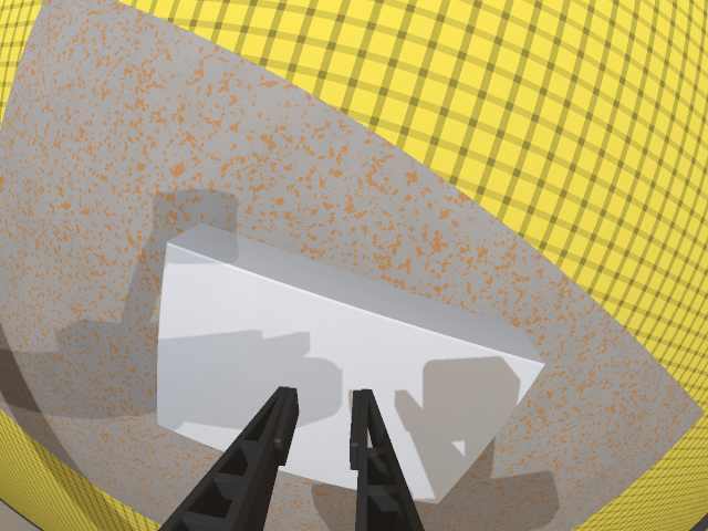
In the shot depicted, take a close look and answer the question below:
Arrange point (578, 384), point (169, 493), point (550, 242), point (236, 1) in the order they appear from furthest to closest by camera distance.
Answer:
1. point (169, 493)
2. point (578, 384)
3. point (550, 242)
4. point (236, 1)

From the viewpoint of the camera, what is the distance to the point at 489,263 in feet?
0.513

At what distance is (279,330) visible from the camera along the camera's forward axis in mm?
136

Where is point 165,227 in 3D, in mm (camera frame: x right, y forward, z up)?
(-90, 158, 18)

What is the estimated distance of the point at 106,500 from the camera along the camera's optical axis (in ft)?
0.874

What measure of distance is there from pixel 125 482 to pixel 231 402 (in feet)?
0.731

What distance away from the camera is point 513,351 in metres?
0.139

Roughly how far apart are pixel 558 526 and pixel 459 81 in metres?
0.362

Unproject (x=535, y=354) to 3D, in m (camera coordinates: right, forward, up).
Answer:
(0.080, 0.143, -0.039)

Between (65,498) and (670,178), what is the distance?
641 mm

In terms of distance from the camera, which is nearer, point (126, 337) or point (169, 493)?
point (126, 337)

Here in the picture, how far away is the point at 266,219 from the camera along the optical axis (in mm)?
155

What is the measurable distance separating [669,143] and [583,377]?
0.139m

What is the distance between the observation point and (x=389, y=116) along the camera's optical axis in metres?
0.138

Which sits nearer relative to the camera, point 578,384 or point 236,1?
point 236,1

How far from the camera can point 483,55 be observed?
12.6 centimetres

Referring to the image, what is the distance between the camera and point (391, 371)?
140 millimetres

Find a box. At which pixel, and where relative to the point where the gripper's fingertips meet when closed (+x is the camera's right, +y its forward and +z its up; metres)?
(328, 351), offset (-0.003, 0.054, 0.000)
